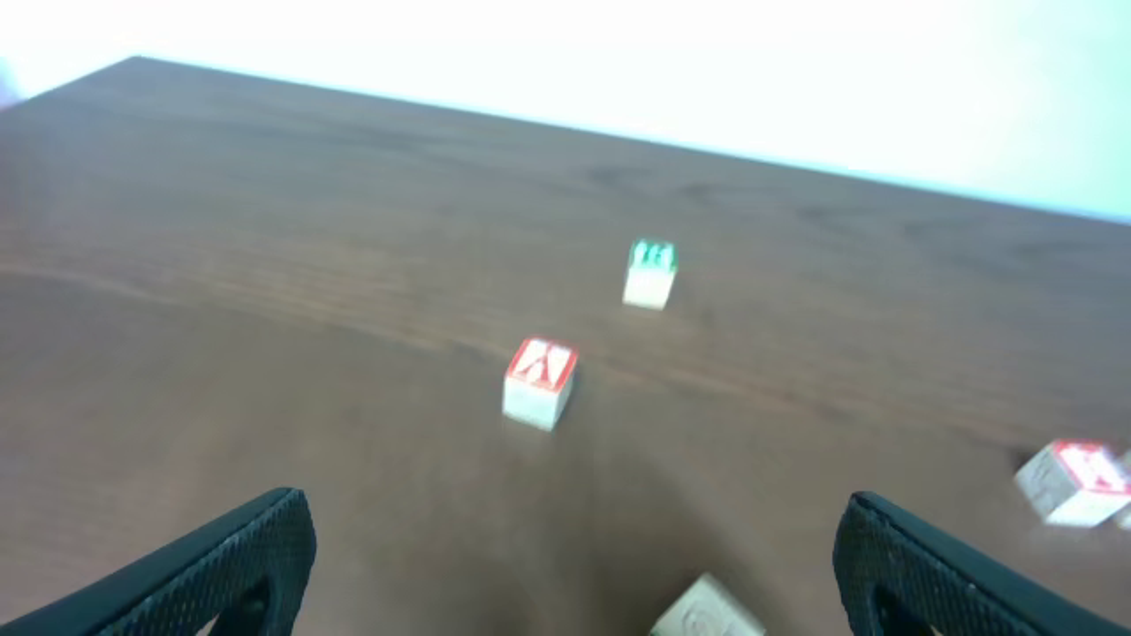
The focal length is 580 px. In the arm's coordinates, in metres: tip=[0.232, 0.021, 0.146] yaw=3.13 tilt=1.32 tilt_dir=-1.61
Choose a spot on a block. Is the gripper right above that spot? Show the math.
Block: pixel (539, 371)
Spot straight below the gripper: below the image
Offset right in the image: about 0.000 m
Offset up in the image: about 0.156 m
Image right, in the arm's axes = (cos(yaw), sin(yaw)) = (cos(3.13), sin(3.13)) = (-1.000, 0.012)
Image up, in the arm's axes = (-sin(yaw), cos(yaw)) = (-0.012, -1.000)
Move = offset right * image right + offset up * image up = 0.000 * (-1.000, 0.012) + 0.156 * (-0.012, -1.000) = (-0.002, -0.156) m
New position = tip + move = (0.232, 0.021) + (-0.002, -0.156) = (0.230, -0.135) m
Length of the move = sqrt((-0.002)^2 + (-0.156)^2) = 0.156 m
Lined up (within 0.02 m)? 0.156 >= 0.02, so no
